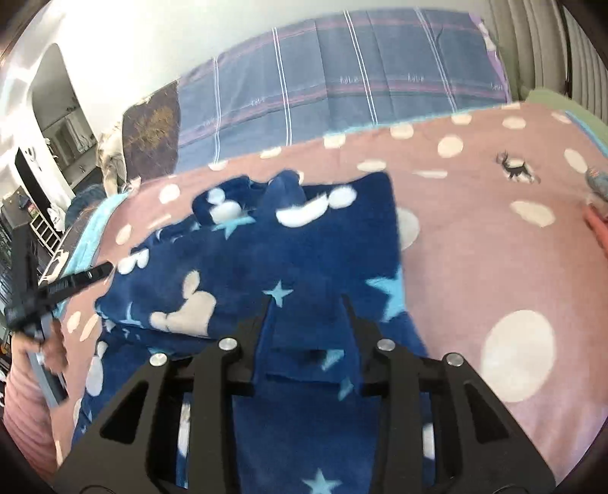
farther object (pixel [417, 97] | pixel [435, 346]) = pixel [417, 97]
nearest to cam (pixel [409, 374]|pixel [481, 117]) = pixel [409, 374]
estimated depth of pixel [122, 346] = 20 centimetres
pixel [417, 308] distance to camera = 17 centimetres
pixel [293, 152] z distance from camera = 63 centimetres
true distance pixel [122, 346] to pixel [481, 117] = 88 centimetres
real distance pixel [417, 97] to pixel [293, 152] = 49 centimetres
